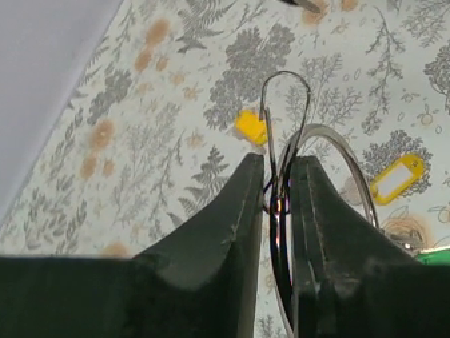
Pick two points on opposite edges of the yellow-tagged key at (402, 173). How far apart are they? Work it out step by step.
True span: about 4.8 cm
Endpoints: (374, 197), (421, 158)
Apparent span = sqrt((421 - 374)^2 + (197 - 158)^2) = 61 px
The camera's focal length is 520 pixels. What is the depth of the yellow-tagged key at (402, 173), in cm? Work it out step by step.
Depth = focal length * true span / apparent span = 520 * 4.8 / 61 = 40.9 cm
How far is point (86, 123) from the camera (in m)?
0.67
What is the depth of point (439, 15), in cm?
44.8
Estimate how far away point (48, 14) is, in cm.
70.5
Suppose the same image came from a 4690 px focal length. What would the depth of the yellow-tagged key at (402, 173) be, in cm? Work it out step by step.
Depth = focal length * true span / apparent span = 4690 * 4.8 / 61 = 369.0 cm
